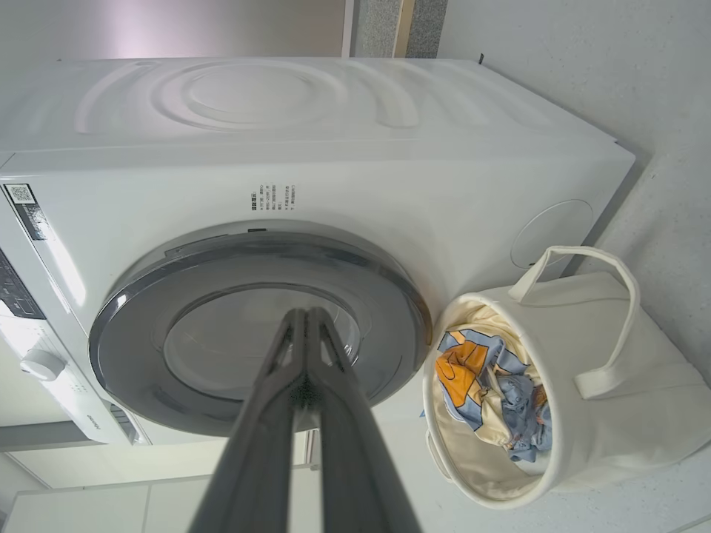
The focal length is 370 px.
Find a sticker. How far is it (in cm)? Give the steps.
Position in the image: (275, 197)
Opposite edges: (250, 196), (296, 196)
Size in the image = 296 - 250 = 46 px
Actual size ≈ 4.9 cm
Depth = focal length × actual size / size in the image = 370 × 4.9 / 46 = 39.4 cm
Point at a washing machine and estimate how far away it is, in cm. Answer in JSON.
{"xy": [160, 198], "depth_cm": 38.0}
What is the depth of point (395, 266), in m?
0.445
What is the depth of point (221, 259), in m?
0.391
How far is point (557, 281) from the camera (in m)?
0.452
